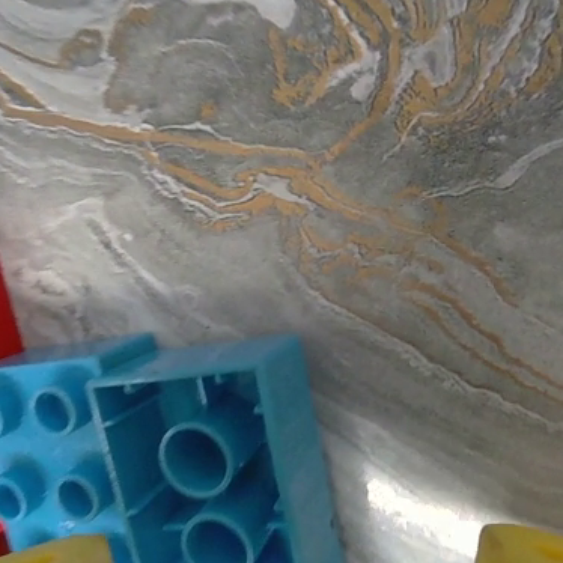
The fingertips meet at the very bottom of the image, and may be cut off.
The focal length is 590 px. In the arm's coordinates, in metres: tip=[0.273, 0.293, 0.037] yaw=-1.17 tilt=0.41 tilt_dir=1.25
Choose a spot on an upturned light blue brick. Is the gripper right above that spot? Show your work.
Upturned light blue brick: pixel (234, 554)
Where the gripper would land: (298, 550)
Error right in the picture: about -0.012 m
Error up in the picture: about -0.003 m
Picture right, in the arm's axes = (cos(yaw), sin(yaw)) = (cos(-1.17), sin(-1.17)) = (0.390, -0.921)
Picture up, in the arm's axes = (-sin(yaw), cos(yaw)) = (0.921, 0.390)
Move = error right * picture right + error up * picture up = -0.012 * (0.390, -0.921) + (-0.003) * (0.921, 0.390) = (-0.007, 0.010) m
Target = tip + move = (0.273, 0.293) + (-0.007, 0.010) = (0.266, 0.303) m
Length of the move = sqrt((-0.007)^2 + 0.010^2) = 0.012 m
Lined up (within 0.02 m)? 0.012 < 0.02, so yes
